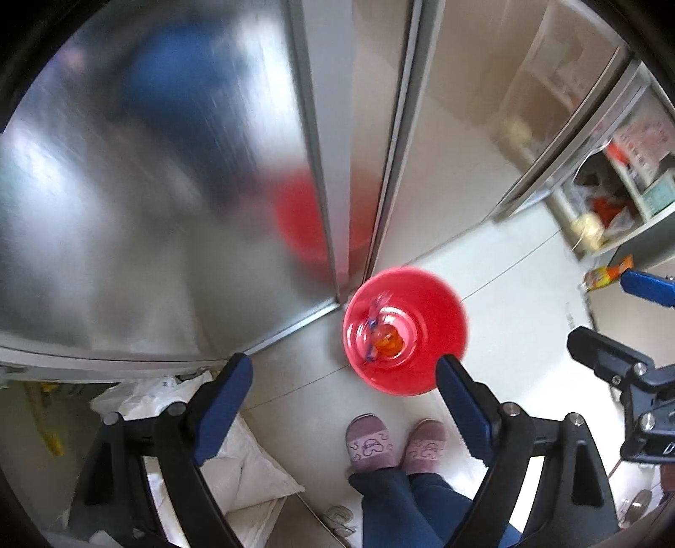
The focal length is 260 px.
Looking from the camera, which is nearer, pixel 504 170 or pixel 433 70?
pixel 433 70

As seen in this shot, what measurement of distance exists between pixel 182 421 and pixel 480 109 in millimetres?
267

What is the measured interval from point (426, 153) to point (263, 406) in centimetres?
61.2

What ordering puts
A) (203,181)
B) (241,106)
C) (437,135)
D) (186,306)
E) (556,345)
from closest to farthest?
(241,106) → (203,181) → (437,135) → (186,306) → (556,345)

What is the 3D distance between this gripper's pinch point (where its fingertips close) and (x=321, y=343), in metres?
0.48

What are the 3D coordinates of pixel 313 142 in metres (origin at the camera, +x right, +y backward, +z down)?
(-0.015, -0.120, -0.074)

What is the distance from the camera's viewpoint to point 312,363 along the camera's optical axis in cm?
58.7

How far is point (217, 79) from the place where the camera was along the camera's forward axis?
0.205ft

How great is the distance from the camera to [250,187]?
13.3 cm

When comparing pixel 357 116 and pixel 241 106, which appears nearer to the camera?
pixel 241 106

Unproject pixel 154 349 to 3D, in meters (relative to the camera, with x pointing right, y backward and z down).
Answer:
(-0.242, -0.261, 0.086)

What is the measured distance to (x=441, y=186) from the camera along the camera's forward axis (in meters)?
0.28

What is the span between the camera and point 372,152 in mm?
161

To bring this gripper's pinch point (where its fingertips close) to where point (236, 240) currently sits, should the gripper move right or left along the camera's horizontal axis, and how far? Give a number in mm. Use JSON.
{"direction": "left", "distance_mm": 76}

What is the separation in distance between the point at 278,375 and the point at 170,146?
0.58 metres

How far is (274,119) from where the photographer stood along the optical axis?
0.10m

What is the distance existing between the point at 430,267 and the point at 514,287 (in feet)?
0.89

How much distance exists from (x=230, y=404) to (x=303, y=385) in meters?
0.53

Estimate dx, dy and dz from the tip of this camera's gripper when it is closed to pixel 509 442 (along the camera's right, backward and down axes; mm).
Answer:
(48, 80, 10)

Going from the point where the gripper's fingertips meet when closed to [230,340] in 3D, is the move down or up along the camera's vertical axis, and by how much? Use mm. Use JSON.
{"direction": "down", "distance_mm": 64}

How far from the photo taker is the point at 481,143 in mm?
217

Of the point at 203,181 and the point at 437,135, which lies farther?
the point at 437,135

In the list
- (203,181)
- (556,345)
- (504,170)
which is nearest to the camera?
(203,181)

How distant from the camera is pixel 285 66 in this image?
0.236 ft

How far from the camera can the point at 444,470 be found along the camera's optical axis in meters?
0.50

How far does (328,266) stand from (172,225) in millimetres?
233

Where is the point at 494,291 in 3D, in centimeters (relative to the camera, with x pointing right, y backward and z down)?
(42.1, -62.2, 2.1)
